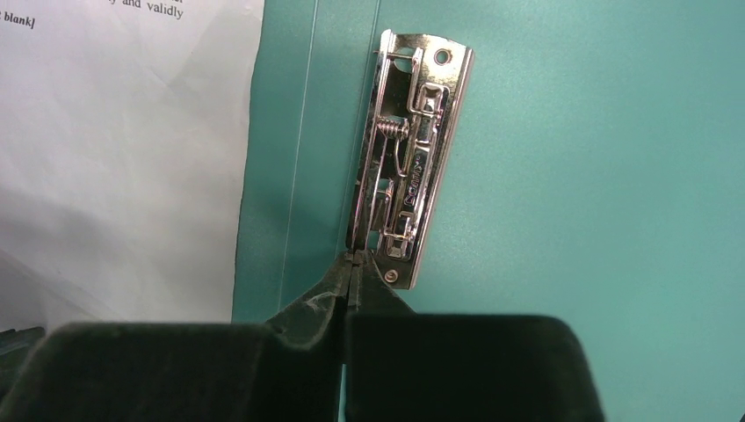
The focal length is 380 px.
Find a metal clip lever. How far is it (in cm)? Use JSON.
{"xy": [423, 68], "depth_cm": 12.9}
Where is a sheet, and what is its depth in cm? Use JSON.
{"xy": [125, 70], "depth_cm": 12.8}
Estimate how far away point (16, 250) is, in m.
0.147
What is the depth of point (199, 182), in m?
0.143
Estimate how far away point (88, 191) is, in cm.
14.1
